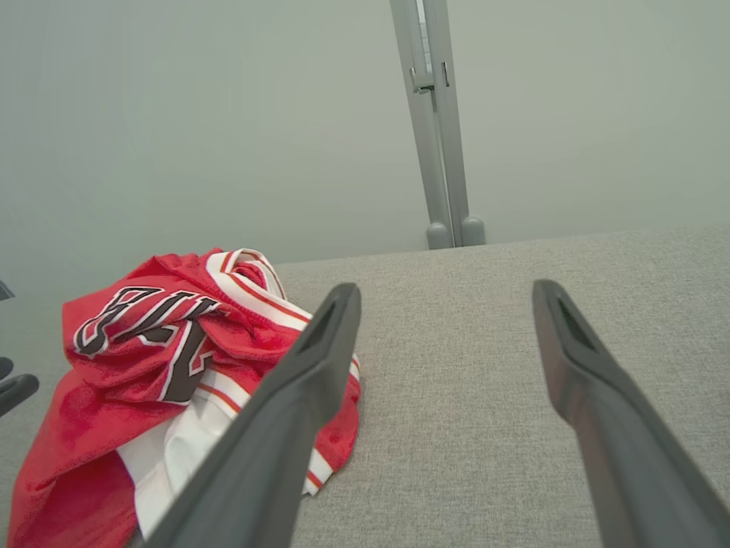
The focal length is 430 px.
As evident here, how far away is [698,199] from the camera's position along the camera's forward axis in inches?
24.06

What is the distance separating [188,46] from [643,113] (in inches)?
26.25

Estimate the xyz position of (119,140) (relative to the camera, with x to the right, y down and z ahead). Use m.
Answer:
(-0.395, -0.217, 0.749)

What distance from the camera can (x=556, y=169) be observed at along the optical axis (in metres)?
0.63

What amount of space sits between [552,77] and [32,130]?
83.2 centimetres

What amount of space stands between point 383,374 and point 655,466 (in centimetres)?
25.4

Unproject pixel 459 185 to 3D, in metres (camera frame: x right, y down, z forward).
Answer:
(0.153, -0.143, 0.682)

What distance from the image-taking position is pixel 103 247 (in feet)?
2.89

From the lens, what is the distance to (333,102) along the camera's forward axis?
0.65 m

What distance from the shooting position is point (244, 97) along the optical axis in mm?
669

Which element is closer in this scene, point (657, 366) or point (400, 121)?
point (657, 366)

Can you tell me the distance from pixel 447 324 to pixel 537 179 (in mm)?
424

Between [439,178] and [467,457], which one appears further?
[439,178]

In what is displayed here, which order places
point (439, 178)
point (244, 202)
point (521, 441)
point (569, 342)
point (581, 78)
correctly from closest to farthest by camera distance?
point (569, 342)
point (521, 441)
point (581, 78)
point (439, 178)
point (244, 202)

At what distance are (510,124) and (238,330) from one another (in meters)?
0.52

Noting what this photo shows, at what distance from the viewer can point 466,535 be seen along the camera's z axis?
21.2 cm

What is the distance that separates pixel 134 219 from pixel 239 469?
866mm

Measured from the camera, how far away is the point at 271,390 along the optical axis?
0.08 metres

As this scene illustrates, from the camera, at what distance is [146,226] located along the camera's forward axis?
834 millimetres

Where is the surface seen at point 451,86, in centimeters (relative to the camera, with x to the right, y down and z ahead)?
(12.5, -27.2, 60.4)

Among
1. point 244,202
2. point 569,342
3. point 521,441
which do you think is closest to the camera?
point 569,342

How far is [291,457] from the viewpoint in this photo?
7.4cm
